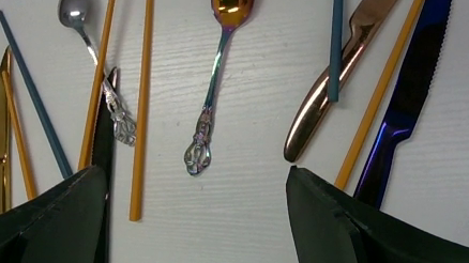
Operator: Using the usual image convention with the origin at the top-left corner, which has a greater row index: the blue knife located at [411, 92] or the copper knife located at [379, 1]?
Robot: the blue knife
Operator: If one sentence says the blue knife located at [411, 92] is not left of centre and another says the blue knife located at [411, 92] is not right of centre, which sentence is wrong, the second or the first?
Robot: the second
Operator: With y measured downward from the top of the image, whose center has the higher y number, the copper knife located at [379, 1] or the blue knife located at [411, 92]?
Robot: the blue knife
